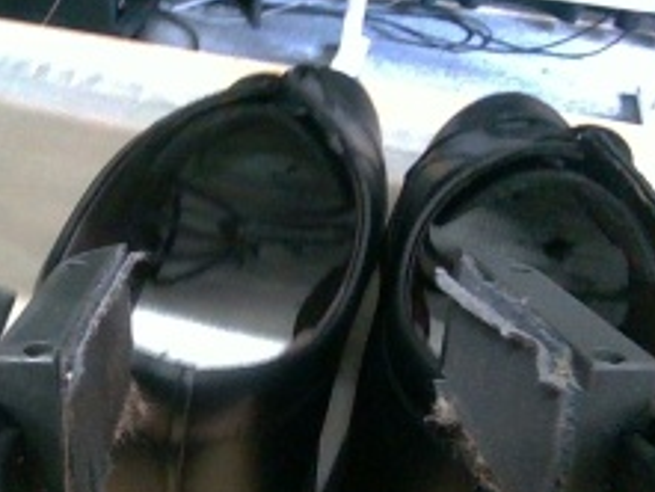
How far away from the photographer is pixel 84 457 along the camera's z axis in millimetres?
73

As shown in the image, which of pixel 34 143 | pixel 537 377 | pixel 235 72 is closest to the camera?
pixel 537 377

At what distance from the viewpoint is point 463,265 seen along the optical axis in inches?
4.00

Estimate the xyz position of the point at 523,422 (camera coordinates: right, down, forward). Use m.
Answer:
(0.024, 0.022, 0.084)

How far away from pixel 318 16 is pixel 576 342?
1.931 metres

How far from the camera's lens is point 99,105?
0.364 m

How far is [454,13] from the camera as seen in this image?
6.929 feet

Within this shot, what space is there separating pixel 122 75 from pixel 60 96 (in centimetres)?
4.3

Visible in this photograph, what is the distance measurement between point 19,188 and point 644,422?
297 millimetres

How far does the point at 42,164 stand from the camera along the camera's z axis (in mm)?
317

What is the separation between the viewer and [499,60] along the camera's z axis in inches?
74.92

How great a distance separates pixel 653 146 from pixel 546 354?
360 mm

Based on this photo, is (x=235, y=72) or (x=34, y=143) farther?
(x=235, y=72)

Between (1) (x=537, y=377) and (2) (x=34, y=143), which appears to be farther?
(2) (x=34, y=143)

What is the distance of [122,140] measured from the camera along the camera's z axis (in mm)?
341

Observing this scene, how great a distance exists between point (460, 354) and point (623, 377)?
3.0 cm

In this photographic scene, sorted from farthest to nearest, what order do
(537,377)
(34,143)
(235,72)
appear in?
1. (235,72)
2. (34,143)
3. (537,377)

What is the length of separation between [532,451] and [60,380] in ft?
0.184

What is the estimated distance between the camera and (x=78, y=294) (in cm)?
8.2

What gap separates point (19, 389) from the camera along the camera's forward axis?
0.064 meters

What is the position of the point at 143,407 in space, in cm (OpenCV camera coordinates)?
(-2.9, 2.6, 9.9)

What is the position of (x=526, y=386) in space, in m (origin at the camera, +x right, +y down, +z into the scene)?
(0.024, 0.017, 0.084)
